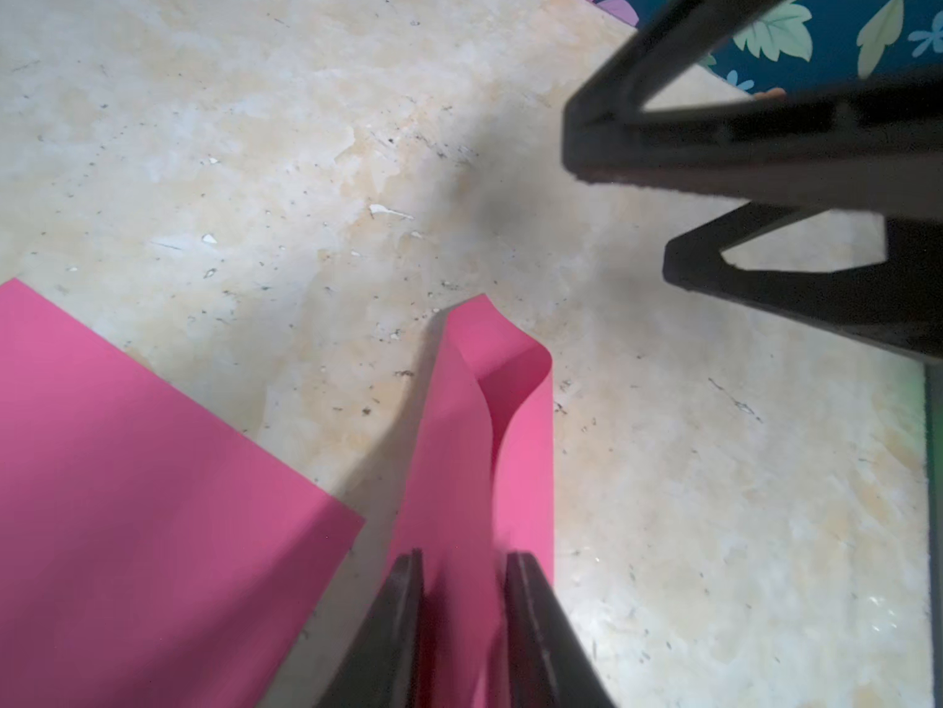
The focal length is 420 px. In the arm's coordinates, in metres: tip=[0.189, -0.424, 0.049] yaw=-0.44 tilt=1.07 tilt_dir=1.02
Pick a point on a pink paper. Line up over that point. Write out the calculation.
Pink paper: at (120, 554)
Going straight down, the gripper lands at: (470, 573)
Offset right in the picture: about -0.090 m
Offset up in the picture: about 0.005 m
Picture right, in the arm's axes = (cos(yaw), sin(yaw)) = (cos(-0.44), sin(-0.44)) = (0.905, -0.426)
Picture up, in the arm's axes = (-sin(yaw), cos(yaw)) = (0.426, 0.905)
Move = offset right * picture right + offset up * picture up = -0.090 * (0.905, -0.426) + 0.005 * (0.426, 0.905) = (-0.079, 0.043) m
Target = tip + move = (0.189, -0.424) + (-0.079, 0.043) = (0.110, -0.381) m
Length of the move = sqrt((-0.079)^2 + 0.043^2) = 0.090 m
Lined up before the move (within 0.02 m)? 0.090 >= 0.02, so no
